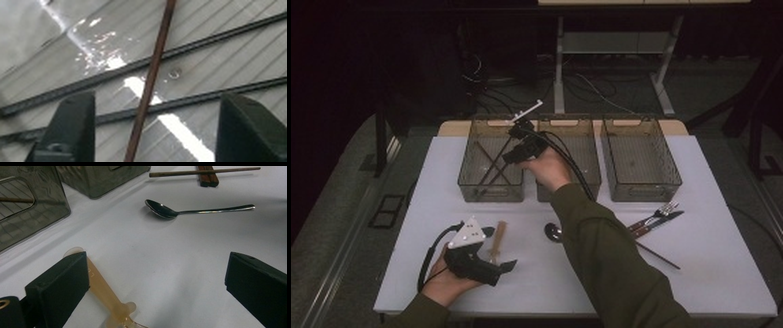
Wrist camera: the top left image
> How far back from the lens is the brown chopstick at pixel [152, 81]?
The brown chopstick at pixel [152, 81] sits about 22.5 centimeters away.
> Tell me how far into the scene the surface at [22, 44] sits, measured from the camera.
Estimated at 22.9 centimeters.
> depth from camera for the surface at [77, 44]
Maybe 24.6 centimeters.
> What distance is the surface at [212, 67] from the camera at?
The depth is 23.5 centimeters.
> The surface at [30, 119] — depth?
It's 22.0 centimeters away.
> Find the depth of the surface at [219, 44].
That's 24.3 centimeters.
